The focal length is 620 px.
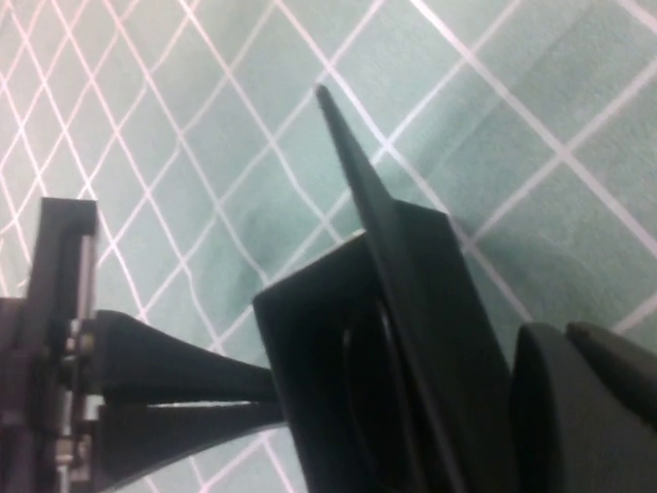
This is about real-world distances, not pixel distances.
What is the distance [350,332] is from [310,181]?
0.256ft

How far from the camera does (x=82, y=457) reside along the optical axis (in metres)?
0.19

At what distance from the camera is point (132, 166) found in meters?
0.33

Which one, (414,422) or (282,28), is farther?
(282,28)

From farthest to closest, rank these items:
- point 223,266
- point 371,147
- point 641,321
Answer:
point 223,266, point 371,147, point 641,321

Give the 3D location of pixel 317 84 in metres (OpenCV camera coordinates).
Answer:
(-0.004, -0.072, 0.256)

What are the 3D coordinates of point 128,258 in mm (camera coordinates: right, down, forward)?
(-104, -1, 330)

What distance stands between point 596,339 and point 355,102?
0.519 ft

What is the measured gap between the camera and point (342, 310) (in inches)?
7.97

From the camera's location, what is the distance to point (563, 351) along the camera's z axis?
0.335ft

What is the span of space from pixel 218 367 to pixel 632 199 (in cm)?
14.3

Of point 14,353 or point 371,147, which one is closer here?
point 14,353

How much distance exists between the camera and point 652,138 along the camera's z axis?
0.585ft

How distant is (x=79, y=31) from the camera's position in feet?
1.24

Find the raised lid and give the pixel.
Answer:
(411, 267)

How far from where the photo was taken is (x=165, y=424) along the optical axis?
0.676 feet

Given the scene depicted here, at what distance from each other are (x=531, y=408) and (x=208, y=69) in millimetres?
244

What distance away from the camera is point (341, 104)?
0.812 feet
